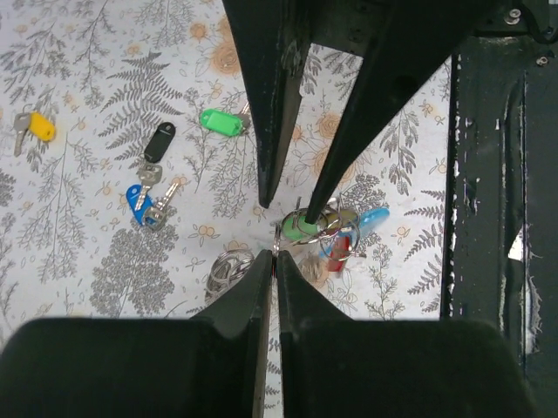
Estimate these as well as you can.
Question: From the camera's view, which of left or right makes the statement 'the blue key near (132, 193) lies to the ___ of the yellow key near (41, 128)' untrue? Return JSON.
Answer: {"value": "left"}

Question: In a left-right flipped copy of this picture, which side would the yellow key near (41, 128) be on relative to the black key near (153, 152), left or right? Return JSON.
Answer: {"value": "right"}

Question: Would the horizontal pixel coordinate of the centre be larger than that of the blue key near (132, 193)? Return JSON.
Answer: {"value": "yes"}

